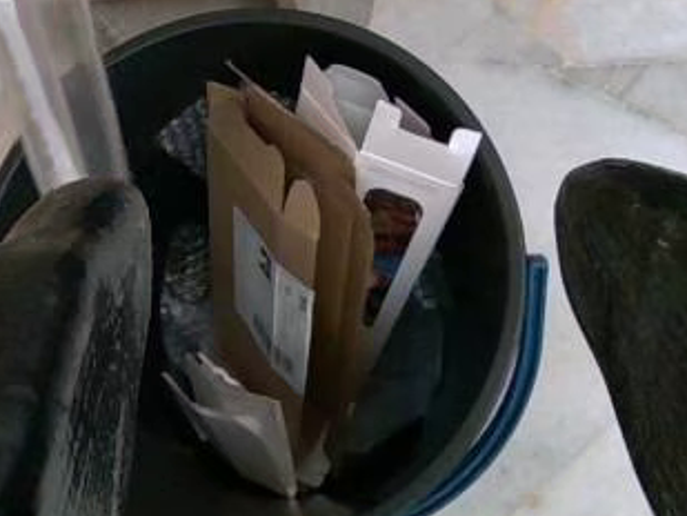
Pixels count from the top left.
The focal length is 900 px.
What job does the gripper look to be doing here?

It seems to be putting packaging into a bucket or taking it out.

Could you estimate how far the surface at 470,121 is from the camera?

About 47.5 cm.

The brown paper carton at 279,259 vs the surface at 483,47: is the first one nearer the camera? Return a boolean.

True

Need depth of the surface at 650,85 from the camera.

About 76.8 cm.

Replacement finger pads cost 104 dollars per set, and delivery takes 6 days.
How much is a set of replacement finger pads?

A set of replacement finger pads costs 104 dollars.

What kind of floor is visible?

Pale, marble-like floor

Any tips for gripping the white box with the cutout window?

Grip it gently by the sides so the thin card doesn't crush.

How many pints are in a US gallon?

8 pints

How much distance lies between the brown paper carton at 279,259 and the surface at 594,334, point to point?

About 45.3 cm.

